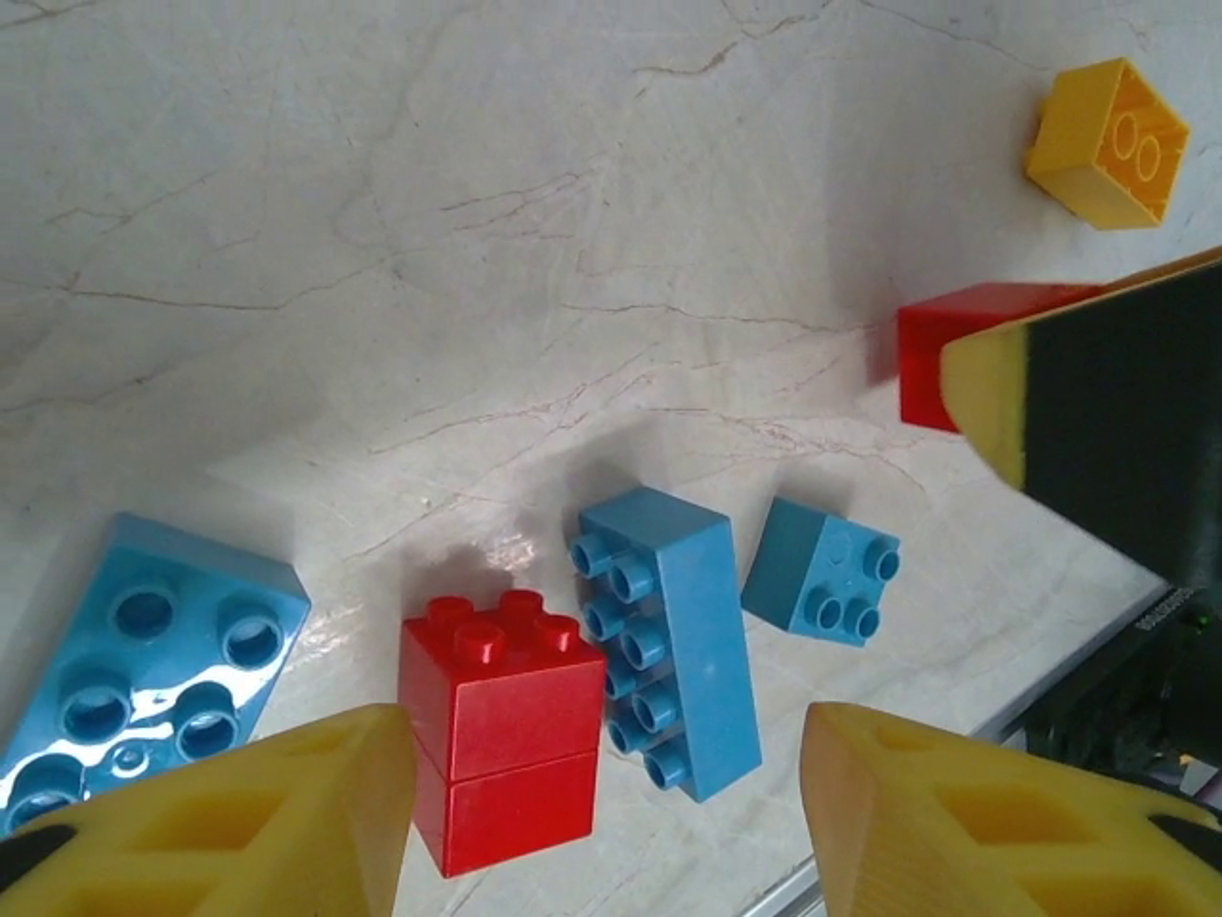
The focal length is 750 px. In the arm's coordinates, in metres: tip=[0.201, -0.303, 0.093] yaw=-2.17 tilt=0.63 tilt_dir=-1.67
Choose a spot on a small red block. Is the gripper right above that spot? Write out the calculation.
Small red block: pixel (503, 682)
Where the gripper would land: (410, 582)
Offset right in the image ≈ 0.006 m
Offset up in the image ≈ -0.010 m
Image right, in the arm's axes = (cos(yaw), sin(yaw)) = (cos(-2.17), sin(-2.17)) = (-0.564, -0.826)
Image up, in the arm's axes = (-sin(yaw), cos(yaw)) = (0.826, -0.564)
Move = offset right × image right + offset up × image up = 0.006 × (-0.564, -0.826) + (-0.010) × (0.826, -0.564) = (-0.012, 0.001) m
New position = tip + move = (0.201, -0.303) + (-0.012, 0.001) = (0.189, -0.302) m
Length of the move = √((-0.012)² + 0.001²) = 0.012 m
Lined up (within 0.02 m)? 0.012 < 0.02, so yes
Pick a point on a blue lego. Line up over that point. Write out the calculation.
Blue lego: pixel (663, 616)
Where the gripper would land: (410, 582)
Offset right in the image ≈ 0.041 m
Offset up in the image ≈ -0.006 m
Image right, in the arm's axes = (cos(yaw), sin(yaw)) = (cos(-2.17), sin(-2.17)) = (-0.564, -0.826)
Image up, in the arm's axes = (-sin(yaw), cos(yaw)) = (0.826, -0.564)
Move = offset right × image right + offset up × image up = 0.041 × (-0.564, -0.826) + (-0.006) × (0.826, -0.564) = (-0.028, -0.030) m
New position = tip + move = (0.201, -0.303) + (-0.028, -0.030) = (0.173, -0.333) m
Length of the move = √((-0.028)² + (-0.030)²) = 0.041 m
Lined up before moving (within 0.02 m)? 0.041 ≥ 0.02, so no
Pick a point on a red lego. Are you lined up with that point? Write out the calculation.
Red lego: pixel (930, 323)
Where the gripper would land: (410, 582)
Offset right in the image ≈ 0.126 m
Offset up in the image ≈ 0.052 m
Image right, in the arm's axes = (cos(yaw), sin(yaw)) = (cos(-2.17), sin(-2.17)) = (-0.564, -0.826)
Image up, in the arm's axes = (-sin(yaw), cos(yaw)) = (0.826, -0.564)
Move = offset right × image right + offset up × image up = 0.126 × (-0.564, -0.826) + 0.052 × (0.826, -0.564) = (-0.028, -0.133) m
New position = tip + move = (0.201, -0.303) + (-0.028, -0.133) = (0.173, -0.436) m
Length of the move = √((-0.028)² + (-0.133)²) = 0.136 m
Lined up (within 0.02 m)? 0.136 ≥ 0.02, so no
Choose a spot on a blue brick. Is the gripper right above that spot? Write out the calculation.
Blue brick: pixel (825, 568)
Where the gripper would land: (410, 582)
Offset right in the image ≈ 0.101 m
Offset up in the image ≈ -0.009 m
Image right, in the arm's axes = (cos(yaw), sin(yaw)) = (cos(-2.17), sin(-2.17)) = (-0.564, -0.826)
Image up, in the arm's axes = (-sin(yaw), cos(yaw)) = (0.826, -0.564)
Move = offset right × image right + offset up × image up = 0.101 × (-0.564, -0.826) + (-0.009) × (0.826, -0.564) = (-0.064, -0.078) m
New position = tip + move = (0.201, -0.303) + (-0.064, -0.078) = (0.137, -0.381) m
Length of the move = √((-0.064)² + (-0.078)²) = 0.101 m
Lined up (within 0.02 m)? 0.101 ≥ 0.02, so no
